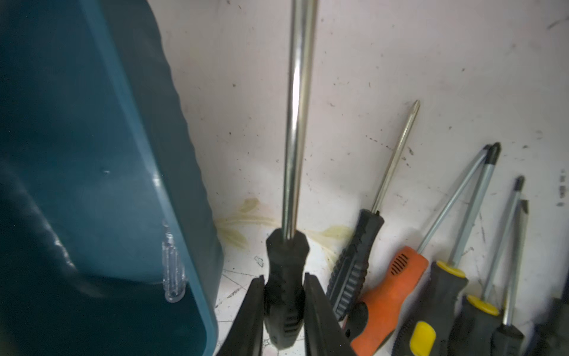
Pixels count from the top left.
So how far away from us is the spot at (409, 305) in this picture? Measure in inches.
I'd estimate 5.5 inches.

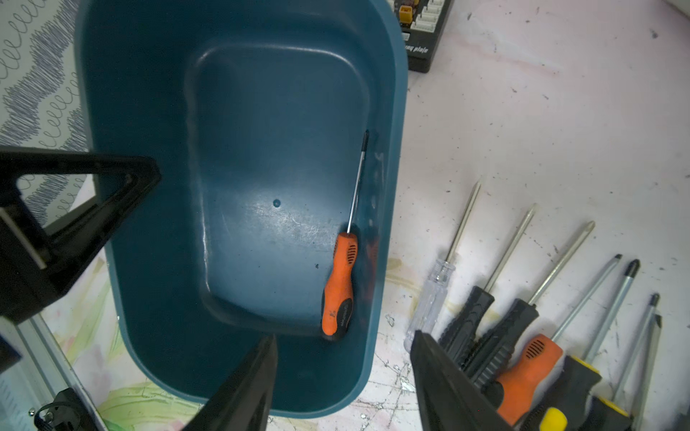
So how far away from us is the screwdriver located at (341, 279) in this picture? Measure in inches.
I'd estimate 7.4 inches.

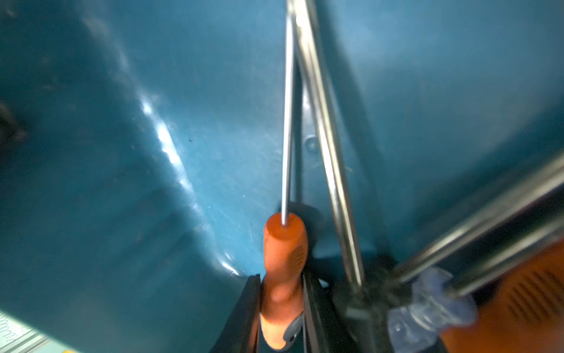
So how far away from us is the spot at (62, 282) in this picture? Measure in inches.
I'd estimate 2.7 inches.

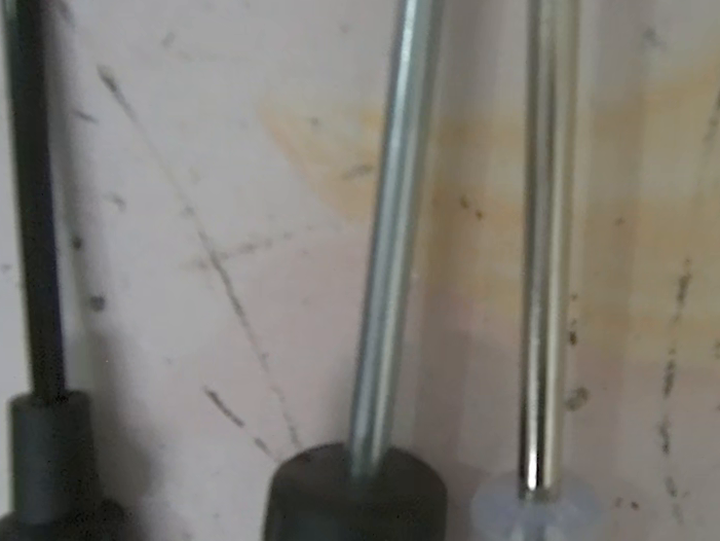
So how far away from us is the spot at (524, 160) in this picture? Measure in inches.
I'd estimate 3.2 inches.

